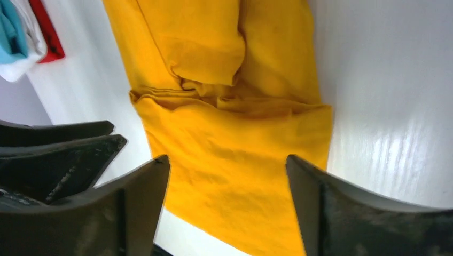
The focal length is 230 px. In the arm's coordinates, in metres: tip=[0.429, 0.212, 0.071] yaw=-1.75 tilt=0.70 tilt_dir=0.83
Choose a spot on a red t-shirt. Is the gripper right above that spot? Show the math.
Red t-shirt: at (49, 32)
Spot straight below the gripper: (260, 131)
Offset right in the image ~ -0.378 m
Offset up in the image ~ 0.049 m
Image right, in the arm's axes = (cos(yaw), sin(yaw)) = (cos(-1.75), sin(-1.75)) = (-0.178, -0.984)
Image up, in the arm's axes = (-sin(yaw), cos(yaw)) = (0.984, -0.178)
Move = offset right * image right + offset up * image up = -0.378 * (-0.178, -0.984) + 0.049 * (0.984, -0.178) = (0.115, 0.363) m
New position = tip + move = (0.429, 0.212) + (0.115, 0.363) = (0.544, 0.575) m
Distance to move = sqrt(0.115**2 + 0.363**2) = 0.381 m
Lined up (within 0.02 m)? 0.381 >= 0.02, so no
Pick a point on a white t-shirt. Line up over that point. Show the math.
White t-shirt: at (20, 65)
Spot straight below the gripper: (260, 131)
Offset right in the image ~ -0.400 m
Offset up in the image ~ 0.006 m
Image right, in the arm's axes = (cos(yaw), sin(yaw)) = (cos(-1.75), sin(-1.75)) = (-0.178, -0.984)
Image up, in the arm's axes = (-sin(yaw), cos(yaw)) = (0.984, -0.178)
Move = offset right * image right + offset up * image up = -0.400 * (-0.178, -0.984) + 0.006 * (0.984, -0.178) = (0.077, 0.393) m
New position = tip + move = (0.429, 0.212) + (0.077, 0.393) = (0.506, 0.605) m
Distance to move = sqrt(0.077**2 + 0.393**2) = 0.400 m
Already lined up (within 0.02 m)? 0.400 >= 0.02, so no
